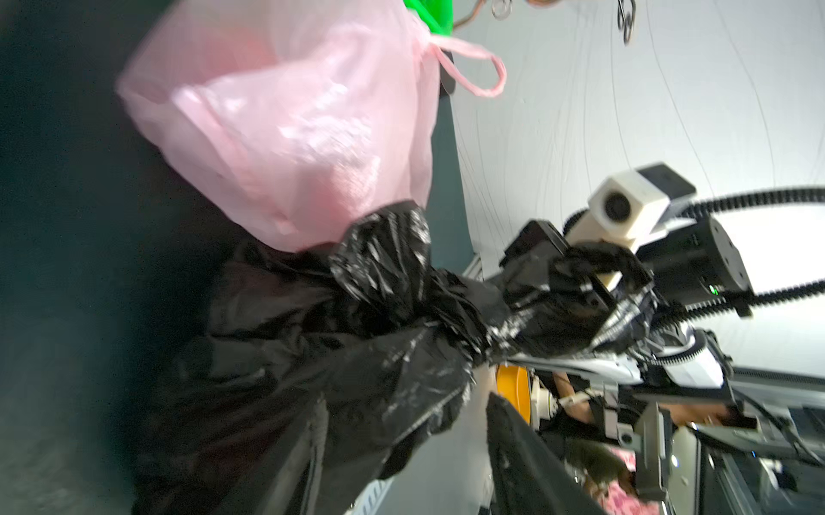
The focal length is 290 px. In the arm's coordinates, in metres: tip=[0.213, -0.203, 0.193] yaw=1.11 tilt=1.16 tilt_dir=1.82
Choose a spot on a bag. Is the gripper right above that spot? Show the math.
Bag: at (282, 97)
Going straight down, the gripper lands at: (161, 361)
Error right in the picture ≈ -0.013 m (as if seen from straight overhead; perspective puts the point's pixel right of the landing spot)
Error up in the picture ≈ 0.123 m
Picture right, in the arm's axes = (cos(yaw), sin(yaw)) = (cos(1.11), sin(1.11)) = (0.445, 0.896)
Picture up, in the arm's axes = (-sin(yaw), cos(yaw)) = (-0.896, 0.445)
Move = error right · picture right + error up · picture up = -0.013 · (0.445, 0.896) + 0.123 · (-0.896, 0.445) = (-0.116, 0.043) m
New position = tip + move = (0.213, -0.203) + (-0.116, 0.043) = (0.097, -0.160) m
Length of the move = √((-0.116)² + 0.043²) = 0.124 m
Lined up (within 0.02 m)? 0.124 ≥ 0.02, so no
